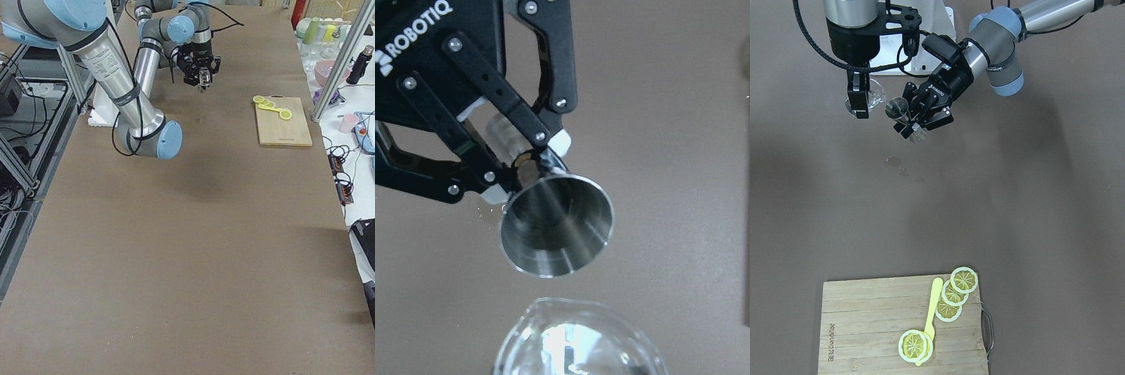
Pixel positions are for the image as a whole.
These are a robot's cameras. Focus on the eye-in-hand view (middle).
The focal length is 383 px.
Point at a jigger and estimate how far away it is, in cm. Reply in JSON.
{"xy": [557, 221], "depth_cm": 18.1}
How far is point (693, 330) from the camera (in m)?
0.431
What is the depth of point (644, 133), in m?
0.410
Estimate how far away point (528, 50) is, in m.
0.389
